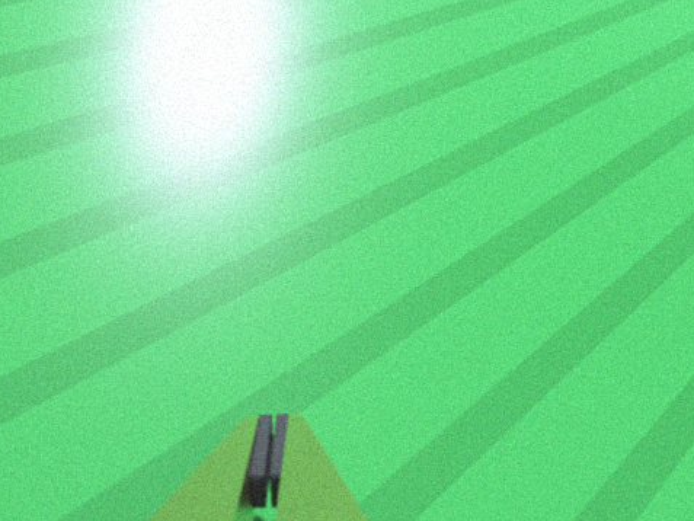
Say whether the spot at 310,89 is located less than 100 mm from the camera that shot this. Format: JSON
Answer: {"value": false}
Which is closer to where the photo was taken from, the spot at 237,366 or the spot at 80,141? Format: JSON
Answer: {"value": "spot at 237,366"}
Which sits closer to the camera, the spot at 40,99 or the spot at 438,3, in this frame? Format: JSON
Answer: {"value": "spot at 40,99"}
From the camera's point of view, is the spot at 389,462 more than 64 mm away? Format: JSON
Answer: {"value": true}
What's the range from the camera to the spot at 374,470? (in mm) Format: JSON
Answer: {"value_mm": 138}
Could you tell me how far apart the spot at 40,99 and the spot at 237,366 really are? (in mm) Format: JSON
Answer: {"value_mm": 89}
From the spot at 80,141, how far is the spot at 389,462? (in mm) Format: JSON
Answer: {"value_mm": 104}
